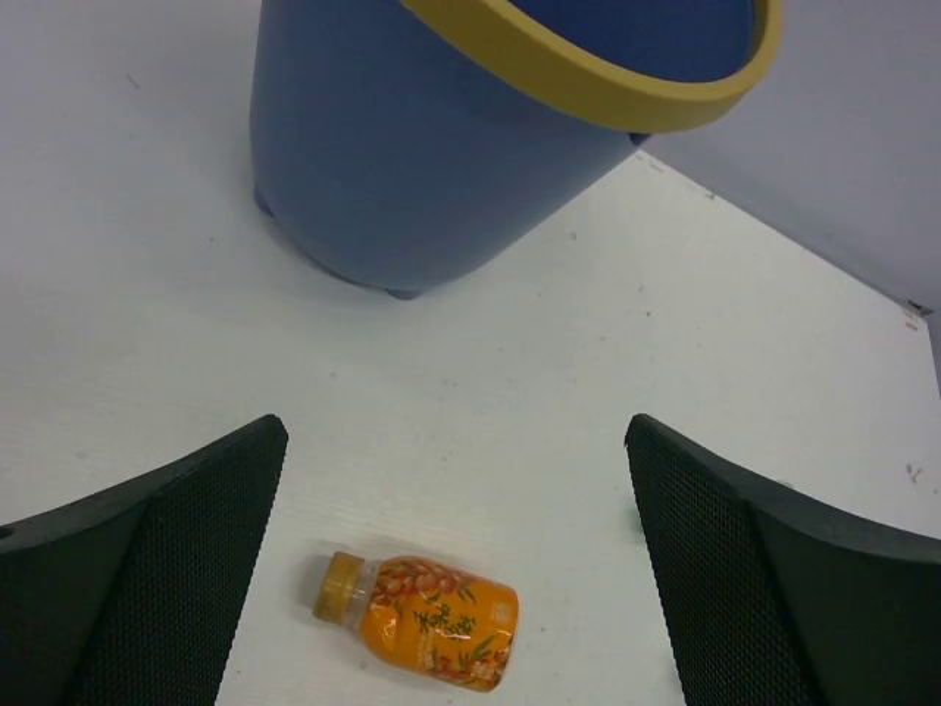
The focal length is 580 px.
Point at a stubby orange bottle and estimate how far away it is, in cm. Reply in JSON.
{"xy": [434, 622], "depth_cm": 32.5}
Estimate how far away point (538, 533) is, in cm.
44.0
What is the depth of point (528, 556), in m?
0.430
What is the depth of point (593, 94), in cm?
20.5
